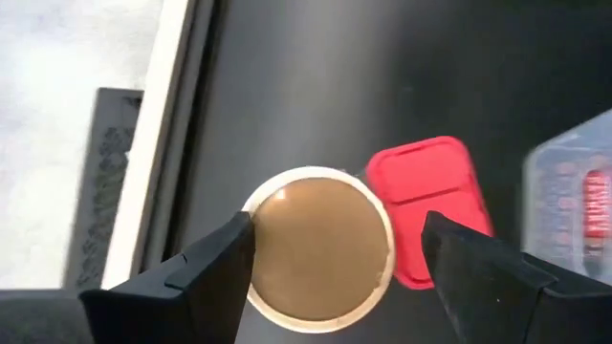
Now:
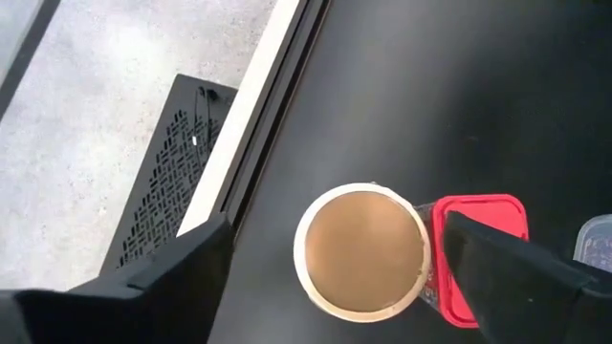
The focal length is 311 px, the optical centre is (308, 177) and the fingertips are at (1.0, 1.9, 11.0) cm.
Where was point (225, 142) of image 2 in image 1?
[140, 147]
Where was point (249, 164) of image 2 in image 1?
[171, 168]
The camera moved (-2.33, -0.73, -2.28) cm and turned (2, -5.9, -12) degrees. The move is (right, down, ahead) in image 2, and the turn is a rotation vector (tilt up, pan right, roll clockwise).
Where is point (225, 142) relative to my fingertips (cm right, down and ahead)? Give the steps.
In image 1: (140, 147)
Lens distortion: small
Without the rotation = (140, 147) rotated by (-2, 5.9, 12) degrees = (188, 130)
Shift in x = 188 - 225 = -37 px
Pixels from centre = 188 - 308 = -120 px
Depth = (focal length * move right - pixels from centre * move ahead) / shift = (311 * (-2.33) - (-120) * (-2.28)) / (-37) = (-724.63 - 273.6) / (-37) = -998.23 / (-37) = 27.0 cm
Right of the camera = (x - centre x) * depth / focal length = (225 - 308) * 27.0 / 311 = -7.2 cm
Down from the camera = (y - centre y) * depth / focal length = (142 - 177) * 27.0 / 311 = -3.0 cm
From the fingertips = (right, down, depth) - fingertips = (-7.2, -3.0, 27.0) - (1.0, 1.9, 11.0) = (-8.2, -4.9, 16.0) cm
Between the fingers? no
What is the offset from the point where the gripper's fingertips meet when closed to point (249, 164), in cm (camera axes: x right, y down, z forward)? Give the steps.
In image 1: (171, 168)
Lens distortion: small
Without the rotation = (171, 168) rotated by (-2, 5.9, 12) degrees = (211, 155)
Shift in x = 211 - 249 = -38 px
Pixels from centre = 211 - 308 = -97 px
Depth = (focal length * move right - pixels from centre * move ahead) / shift = (311 * (-2.33) - (-97) * (-2.28)) / (-38) = (-724.63 - 221.16) / (-38) = -945.79 / (-38) = 24.9 cm
Right of the camera = (x - centre x) * depth / focal length = (249 - 308) * 24.9 / 311 = -4.7 cm
Down from the camera = (y - centre y) * depth / focal length = (164 - 177) * 24.9 / 311 = -1.0 cm
From the fingertips = (right, down, depth) - fingertips = (-4.7, -1.0, 24.9) - (1.0, 1.9, 11.0) = (-5.7, -2.9, 13.9) cm
Between the fingers? no
